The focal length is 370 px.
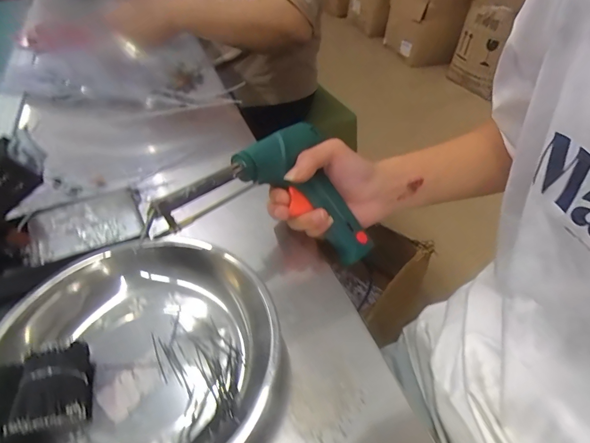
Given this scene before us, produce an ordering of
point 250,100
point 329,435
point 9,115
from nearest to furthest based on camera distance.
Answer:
1. point 329,435
2. point 9,115
3. point 250,100

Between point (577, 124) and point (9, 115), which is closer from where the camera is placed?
point (577, 124)

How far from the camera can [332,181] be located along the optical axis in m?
0.35

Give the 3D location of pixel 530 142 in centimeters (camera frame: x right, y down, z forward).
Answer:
(18.7, -6.3, 29.2)

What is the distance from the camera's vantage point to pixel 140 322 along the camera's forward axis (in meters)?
0.30

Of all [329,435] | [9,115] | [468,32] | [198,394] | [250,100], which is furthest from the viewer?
[468,32]

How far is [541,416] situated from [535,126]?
22.3cm

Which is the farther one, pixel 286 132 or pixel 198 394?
pixel 286 132

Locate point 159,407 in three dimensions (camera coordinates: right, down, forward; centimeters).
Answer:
(-9.2, 12.8, 25.2)

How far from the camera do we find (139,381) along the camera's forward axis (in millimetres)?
263

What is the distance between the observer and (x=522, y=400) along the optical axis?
0.956ft

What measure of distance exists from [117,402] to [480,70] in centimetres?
221.1

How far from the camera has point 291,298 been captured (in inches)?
19.89

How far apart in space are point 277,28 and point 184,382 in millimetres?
625

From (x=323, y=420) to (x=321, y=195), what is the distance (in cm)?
33.3

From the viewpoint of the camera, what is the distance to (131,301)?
12.17 inches

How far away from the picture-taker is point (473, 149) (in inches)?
15.11

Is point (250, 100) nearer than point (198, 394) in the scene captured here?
No

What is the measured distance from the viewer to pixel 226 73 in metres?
0.89

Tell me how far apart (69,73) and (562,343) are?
0.73m

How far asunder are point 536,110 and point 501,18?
196.2 cm

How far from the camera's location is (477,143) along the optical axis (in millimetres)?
387

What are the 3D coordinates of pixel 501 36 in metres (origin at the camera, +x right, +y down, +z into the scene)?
(1.006, -0.902, 1.795)
